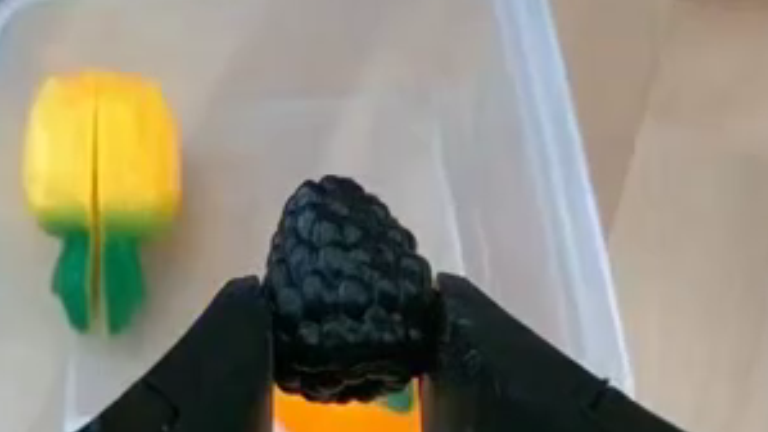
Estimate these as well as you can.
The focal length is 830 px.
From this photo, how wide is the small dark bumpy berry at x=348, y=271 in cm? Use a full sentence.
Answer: The width across the small dark bumpy berry at x=348, y=271 works out to 2.0 cm.
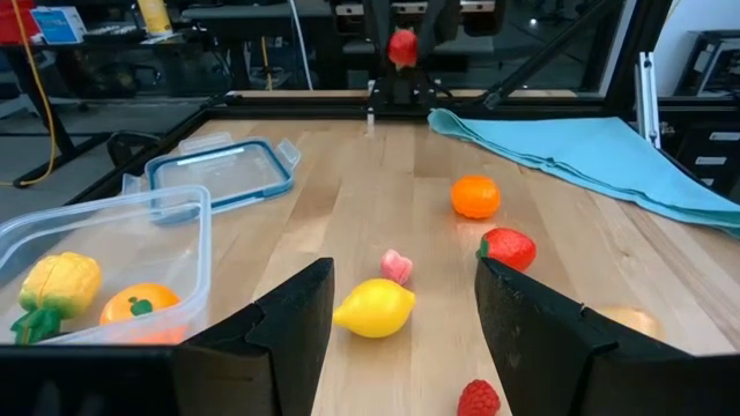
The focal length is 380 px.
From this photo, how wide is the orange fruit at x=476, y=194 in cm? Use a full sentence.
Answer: The width across the orange fruit at x=476, y=194 works out to 5.1 cm.
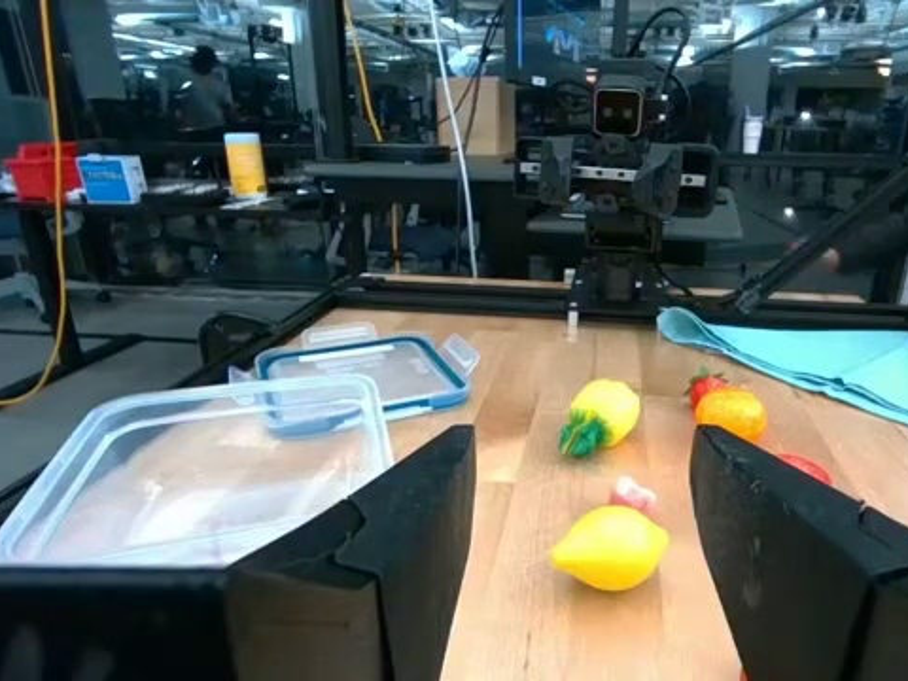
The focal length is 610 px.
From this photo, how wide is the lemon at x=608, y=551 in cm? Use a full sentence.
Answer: The width across the lemon at x=608, y=551 works out to 4.7 cm.
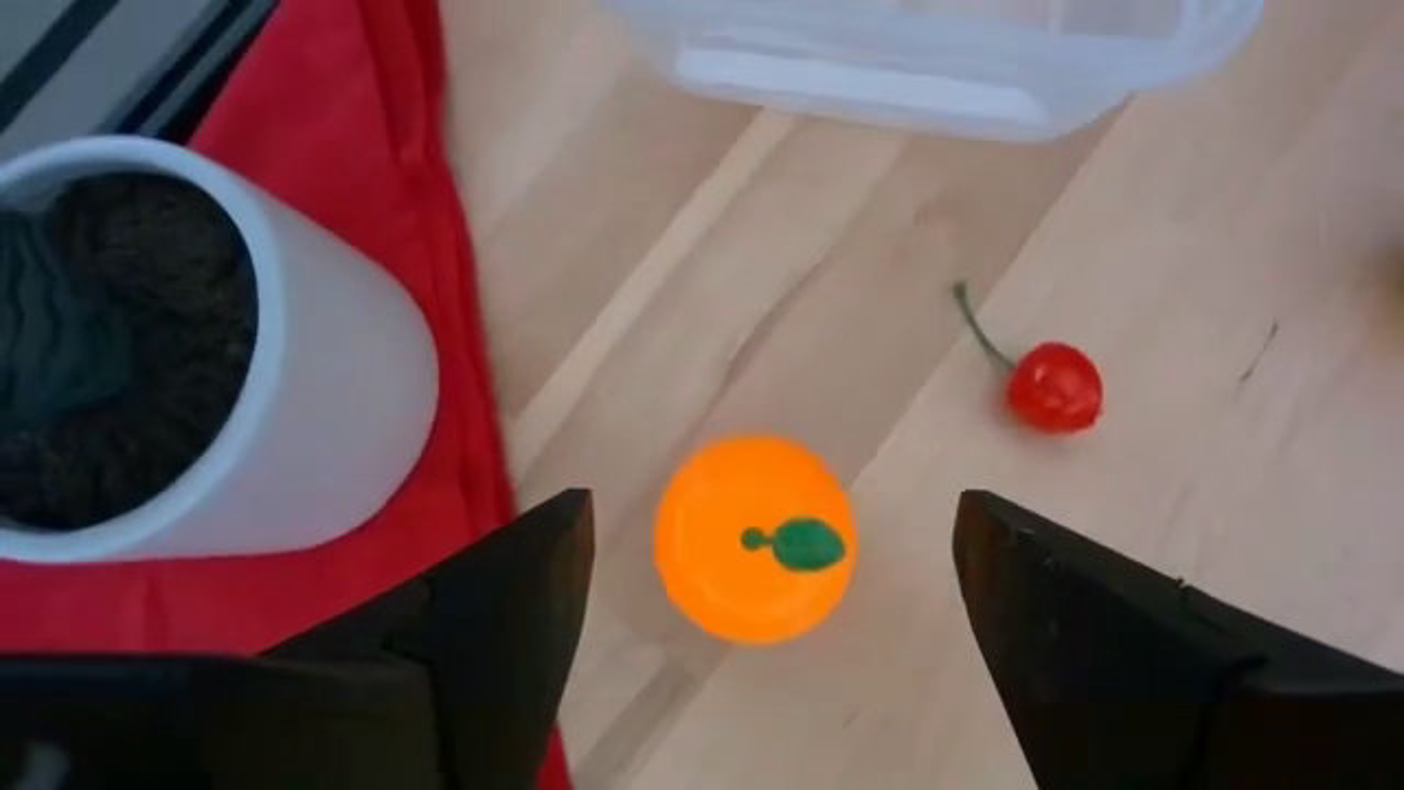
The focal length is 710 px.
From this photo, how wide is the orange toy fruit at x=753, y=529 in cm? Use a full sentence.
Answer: The width across the orange toy fruit at x=753, y=529 works out to 4.8 cm.
